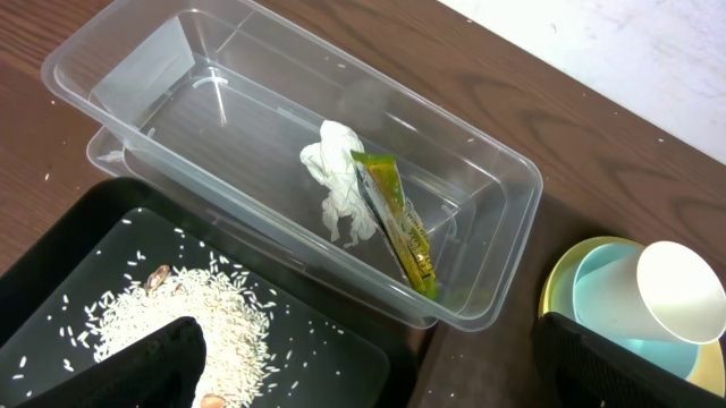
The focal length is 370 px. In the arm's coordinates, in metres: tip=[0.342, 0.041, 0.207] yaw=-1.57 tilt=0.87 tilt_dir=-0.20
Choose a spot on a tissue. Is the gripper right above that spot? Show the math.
Tissue: pixel (326, 159)
Where the gripper would land: (300, 348)
Offset right in the picture ≈ 0.007 m
Offset up in the picture ≈ 0.147 m
Picture right, in the arm's axes = (cos(yaw), sin(yaw)) = (cos(-1.57), sin(-1.57)) = (0.001, -1.000)
Picture up, in the arm's axes = (-sin(yaw), cos(yaw)) = (1.000, 0.001)
Move = offset right × picture right + offset up × picture up = 0.007 × (0.001, -1.000) + 0.147 × (1.000, 0.001) = (0.147, -0.007) m
Target = tip + move = (0.342, 0.041) + (0.147, -0.007) = (0.489, 0.034) m
Length of the move = √(0.147² + (-0.007)²) = 0.147 m
Lined up (within 0.02 m)? 0.147 ≥ 0.02, so no
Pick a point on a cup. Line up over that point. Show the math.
Cup: pixel (651, 296)
Where the gripper would land: (300, 348)
Offset right in the picture ≈ 0.245 m
Offset up in the picture ≈ 0.036 m
Picture right, in the arm's axes = (cos(yaw), sin(yaw)) = (cos(-1.57), sin(-1.57)) = (0.001, -1.000)
Picture up, in the arm's axes = (-sin(yaw), cos(yaw)) = (1.000, 0.001)
Move = offset right × picture right + offset up × picture up = 0.245 × (0.001, -1.000) + 0.036 × (1.000, 0.001) = (0.036, -0.245) m
Target = tip + move = (0.342, 0.041) + (0.036, -0.245) = (0.378, -0.204) m
Length of the move = √(0.036² + (-0.245)²) = 0.248 m
Already lined up (within 0.02 m)? 0.248 ≥ 0.02, so no
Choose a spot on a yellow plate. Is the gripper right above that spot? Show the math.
Yellow plate: pixel (707, 377)
Where the gripper would land: (300, 348)
Offset right in the picture ≈ 0.371 m
Offset up in the picture ≈ -0.022 m
Picture right, in the arm's axes = (cos(yaw), sin(yaw)) = (cos(-1.57), sin(-1.57)) = (0.001, -1.000)
Picture up, in the arm's axes = (-sin(yaw), cos(yaw)) = (1.000, 0.001)
Move = offset right × picture right + offset up × picture up = 0.371 × (0.001, -1.000) + (-0.022) × (1.000, 0.001) = (-0.022, -0.371) m
Target = tip + move = (0.342, 0.041) + (-0.022, -0.371) = (0.320, -0.330) m
Length of the move = √((-0.022)² + (-0.371)²) = 0.372 m
Lined up (within 0.02 m)? 0.372 ≥ 0.02, so no
